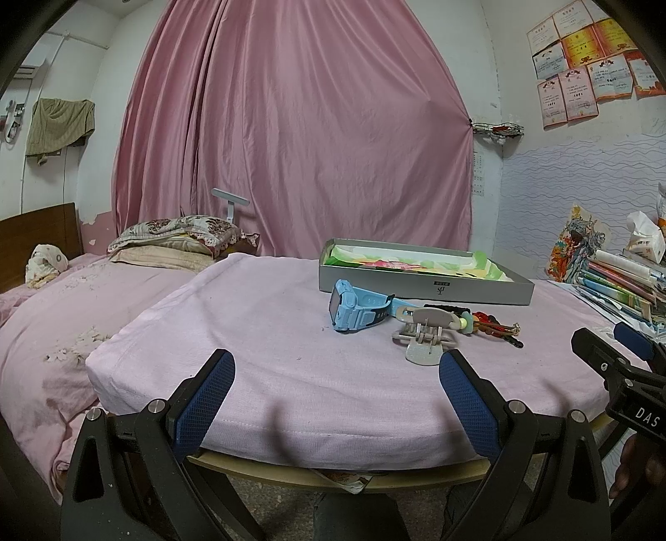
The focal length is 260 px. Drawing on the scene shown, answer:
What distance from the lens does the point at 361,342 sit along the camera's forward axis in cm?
23.0

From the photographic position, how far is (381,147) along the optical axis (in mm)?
1256

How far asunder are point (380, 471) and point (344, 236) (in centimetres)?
135.7

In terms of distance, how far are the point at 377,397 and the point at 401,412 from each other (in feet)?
0.069

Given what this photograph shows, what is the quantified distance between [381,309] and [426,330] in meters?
0.058

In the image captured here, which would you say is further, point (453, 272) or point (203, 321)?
point (453, 272)

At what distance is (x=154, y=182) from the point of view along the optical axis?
1.294m

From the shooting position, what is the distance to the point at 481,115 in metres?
1.152

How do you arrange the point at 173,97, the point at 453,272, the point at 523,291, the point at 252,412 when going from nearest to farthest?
the point at 252,412, the point at 523,291, the point at 453,272, the point at 173,97

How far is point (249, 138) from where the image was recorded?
122.3 centimetres

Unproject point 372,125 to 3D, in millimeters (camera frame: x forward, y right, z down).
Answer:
(1211, 208, -850)

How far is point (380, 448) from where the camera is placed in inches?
5.08

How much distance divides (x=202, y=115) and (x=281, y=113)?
485mm

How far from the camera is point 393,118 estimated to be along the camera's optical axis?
118.0 cm

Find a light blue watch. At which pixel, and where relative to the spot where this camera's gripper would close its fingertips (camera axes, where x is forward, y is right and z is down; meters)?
(358, 310), offset (0.103, 0.022, -0.007)

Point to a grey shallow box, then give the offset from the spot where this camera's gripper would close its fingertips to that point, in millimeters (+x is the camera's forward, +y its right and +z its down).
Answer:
(425,287), offset (198, 121, -25)

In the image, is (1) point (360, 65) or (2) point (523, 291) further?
(1) point (360, 65)

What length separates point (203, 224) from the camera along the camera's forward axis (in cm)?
102.7

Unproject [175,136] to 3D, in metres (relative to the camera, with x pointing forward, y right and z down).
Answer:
(1.185, -1.005, -0.906)
